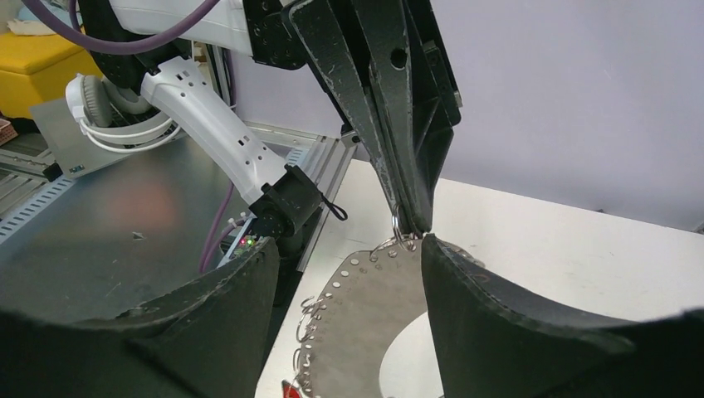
Prompt: Please report the distance between the lens and the spot at pixel (x=444, y=208). Report lengths in centimeters.
Response: Somewhere near 66.4 cm.

Prompt: Which one's nearer, the spot at pixel (x=597, y=297) or the spot at pixel (x=119, y=43)?
Response: The closer one is the spot at pixel (x=119, y=43).

Prompt: Does the spot at pixel (x=22, y=26) appear deeper in the image than the spot at pixel (x=104, y=164)?
Response: Yes

Prompt: Which one is closer up, the spot at pixel (x=192, y=143) or the spot at pixel (x=139, y=265)?
Response: It's the spot at pixel (x=139, y=265).

Prompt: What's the distance between the spot at pixel (x=192, y=143) and the spot at pixel (x=104, y=164), in centimeters?
Response: Best guess: 16.1 cm.

Prompt: How much is the distance from the spot at pixel (x=22, y=26) to the spot at pixel (x=597, y=297), in centimeters?
Response: 277.5 cm

